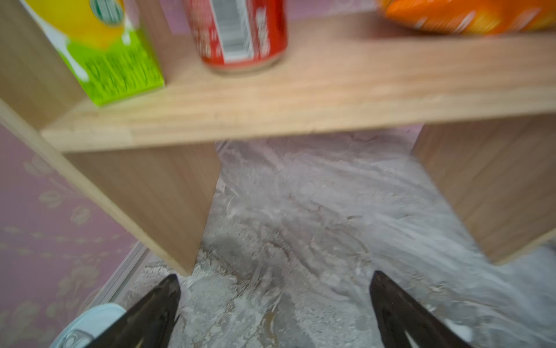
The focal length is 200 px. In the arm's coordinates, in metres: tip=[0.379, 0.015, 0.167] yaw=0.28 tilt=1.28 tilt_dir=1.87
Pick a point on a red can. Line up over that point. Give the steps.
Red can: pixel (238, 29)
Spot straight below the gripper: (286, 338)
Gap right in the picture ≈ -0.016 m
Gap up in the picture ≈ 0.099 m
Picture right, in the arm's axes = (cos(yaw), sin(yaw)) = (cos(0.28), sin(0.28)) = (0.961, 0.276)
Picture up, in the arm's axes = (-sin(yaw), cos(yaw)) = (-0.276, 0.961)
Move = gap right · picture right + gap up · picture up = -0.016 · (0.961, 0.276) + 0.099 · (-0.276, 0.961) = (-0.043, 0.091) m
New position = tip + move = (0.379, 0.015) + (-0.043, 0.091) = (0.336, 0.106) m
Length of the move = √((-0.043)² + 0.091²) = 0.101 m
Lined up already (within 0.02 m)? 0.101 ≥ 0.02, so no
